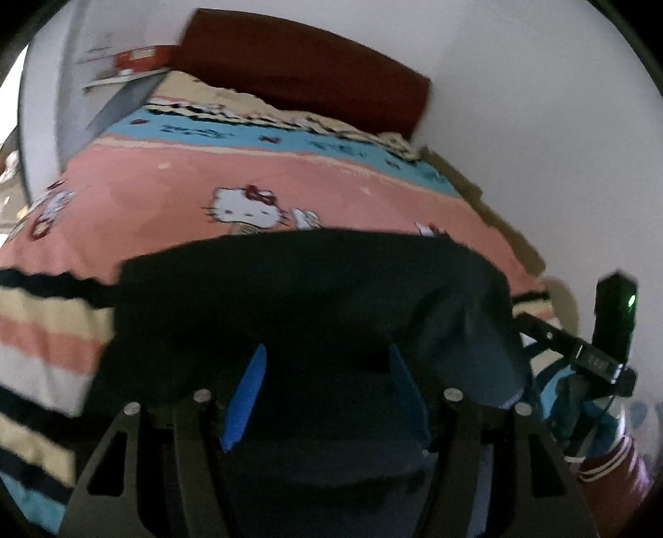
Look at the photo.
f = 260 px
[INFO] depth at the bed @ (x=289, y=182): 58.5 cm.
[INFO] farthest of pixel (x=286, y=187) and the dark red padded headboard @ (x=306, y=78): The dark red padded headboard @ (x=306, y=78).
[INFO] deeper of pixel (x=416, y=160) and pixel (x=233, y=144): Pixel (x=416, y=160).
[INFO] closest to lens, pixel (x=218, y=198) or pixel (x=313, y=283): Pixel (x=313, y=283).
